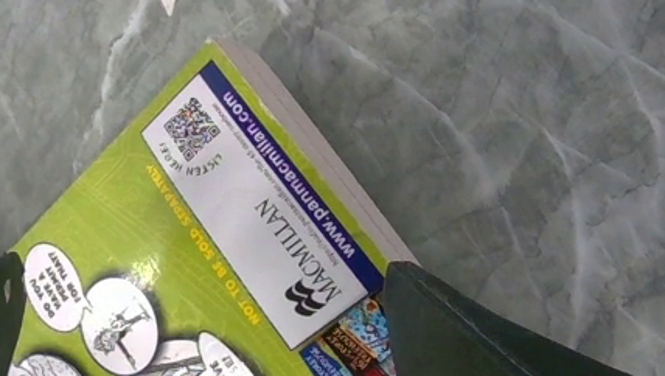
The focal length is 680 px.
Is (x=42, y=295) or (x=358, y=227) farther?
(x=42, y=295)

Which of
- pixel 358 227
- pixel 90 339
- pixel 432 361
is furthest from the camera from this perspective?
pixel 90 339

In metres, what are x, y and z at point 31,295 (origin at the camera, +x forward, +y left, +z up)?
(0.188, 0.089, -0.032)

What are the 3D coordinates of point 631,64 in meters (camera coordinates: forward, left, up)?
(0.164, -0.066, 0.028)

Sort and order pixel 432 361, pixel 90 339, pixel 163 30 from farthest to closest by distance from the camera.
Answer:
pixel 163 30 → pixel 90 339 → pixel 432 361

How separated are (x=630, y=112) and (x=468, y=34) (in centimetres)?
4.1

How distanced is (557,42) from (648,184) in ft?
0.127

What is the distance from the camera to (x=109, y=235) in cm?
17.6

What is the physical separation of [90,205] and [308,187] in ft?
0.208

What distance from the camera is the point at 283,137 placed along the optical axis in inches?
6.28

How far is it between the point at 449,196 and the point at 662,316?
55mm

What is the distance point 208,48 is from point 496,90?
0.235 ft

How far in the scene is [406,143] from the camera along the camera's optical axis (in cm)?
18.4

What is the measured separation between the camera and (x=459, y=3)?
17.4cm

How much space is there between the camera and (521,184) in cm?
17.6

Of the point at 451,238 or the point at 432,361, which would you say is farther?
the point at 451,238

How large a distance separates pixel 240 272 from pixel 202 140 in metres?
0.034

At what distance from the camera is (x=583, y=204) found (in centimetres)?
17.2

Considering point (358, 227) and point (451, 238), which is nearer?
point (358, 227)

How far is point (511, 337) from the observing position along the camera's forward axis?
0.102m

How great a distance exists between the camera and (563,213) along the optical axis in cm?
17.4

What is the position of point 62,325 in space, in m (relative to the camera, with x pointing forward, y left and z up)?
(0.184, 0.077, -0.039)

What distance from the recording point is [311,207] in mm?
159
